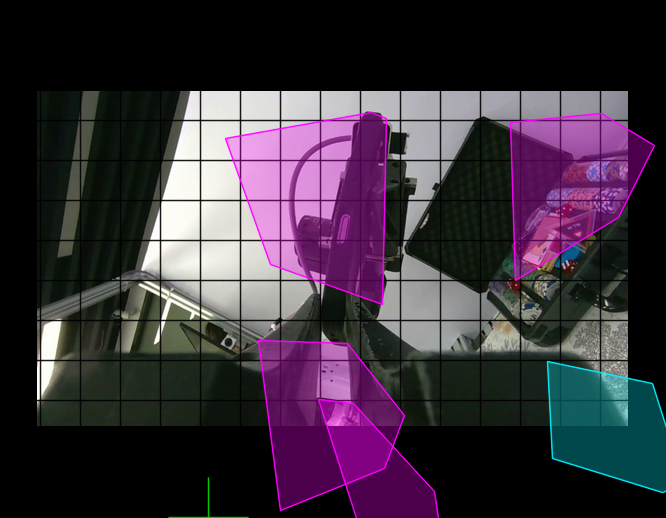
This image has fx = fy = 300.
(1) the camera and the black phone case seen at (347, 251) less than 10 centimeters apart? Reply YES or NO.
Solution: NO
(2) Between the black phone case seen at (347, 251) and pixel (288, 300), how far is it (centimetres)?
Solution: 74.2 centimeters
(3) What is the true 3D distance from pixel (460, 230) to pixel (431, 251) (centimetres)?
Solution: 7.6 centimeters
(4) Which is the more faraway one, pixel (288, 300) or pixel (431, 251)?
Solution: pixel (288, 300)
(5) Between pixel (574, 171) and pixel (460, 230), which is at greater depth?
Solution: pixel (460, 230)
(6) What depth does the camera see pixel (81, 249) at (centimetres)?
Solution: 210.9 centimeters
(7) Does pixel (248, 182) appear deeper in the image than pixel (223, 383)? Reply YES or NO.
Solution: YES
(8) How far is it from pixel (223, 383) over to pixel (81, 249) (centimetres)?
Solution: 273.5 centimeters
